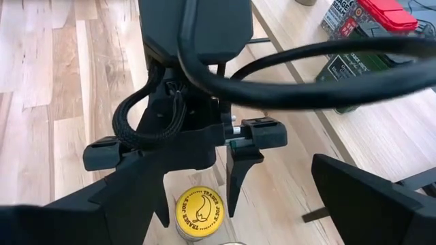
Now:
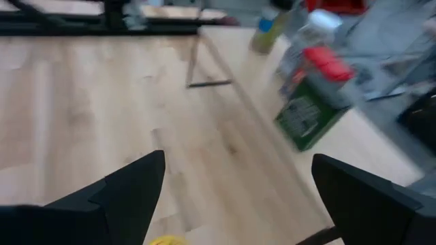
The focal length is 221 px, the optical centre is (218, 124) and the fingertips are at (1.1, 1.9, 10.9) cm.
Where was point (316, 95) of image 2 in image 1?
[369, 47]
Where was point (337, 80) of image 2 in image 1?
[397, 29]
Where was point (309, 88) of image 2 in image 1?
[360, 40]
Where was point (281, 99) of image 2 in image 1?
[325, 56]
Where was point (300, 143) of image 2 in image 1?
[342, 103]
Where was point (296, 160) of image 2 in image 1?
[335, 121]
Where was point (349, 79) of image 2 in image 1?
[411, 30]
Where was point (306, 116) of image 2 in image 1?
[353, 74]
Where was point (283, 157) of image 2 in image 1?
[320, 115]
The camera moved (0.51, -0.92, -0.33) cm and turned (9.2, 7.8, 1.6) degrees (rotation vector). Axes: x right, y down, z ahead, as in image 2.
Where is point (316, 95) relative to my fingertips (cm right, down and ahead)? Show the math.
In image 1: (369, 47)
Lens distortion: small
With the camera's turn undone = (369, 47) rotated by (-9.2, -7.8, -1.6) degrees = (322, 86)
Shift in y = 86 − 95 = -9 px, too small to triangulate
Depth ≈ 24.0 cm
Right of the camera = (x − centre x) × depth / focal length = (316 − 218) × 24.0 / 221 = 10.6 cm
Down from the camera = (y − centre y) × depth / focal length = (95 − 124) × 24.0 / 221 = -3.1 cm
Offset = (right, down, depth) − fingertips = (10.6, -3.1, 24.0) − (1.1, 1.9, 10.9) = (9.5, -5.0, 13.1) cm
Between the fingers? no
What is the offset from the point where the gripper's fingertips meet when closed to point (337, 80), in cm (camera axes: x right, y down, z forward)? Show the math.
In image 1: (397, 29)
Lens distortion: small
With the camera's turn undone = (397, 29) rotated by (-9.2, -7.8, -1.6) degrees = (343, 71)
Shift in y = 71 − 80 = -9 px, too small to triangulate
Depth ≈ 27.6 cm
Right of the camera = (x − centre x) × depth / focal length = (337 − 218) × 27.6 / 221 = 14.9 cm
Down from the camera = (y − centre y) × depth / focal length = (80 − 124) × 27.6 / 221 = -5.5 cm
Offset = (right, down, depth) − fingertips = (14.9, -5.5, 27.6) − (1.1, 1.9, 10.9) = (13.8, -7.4, 16.7) cm
Between the fingers? no
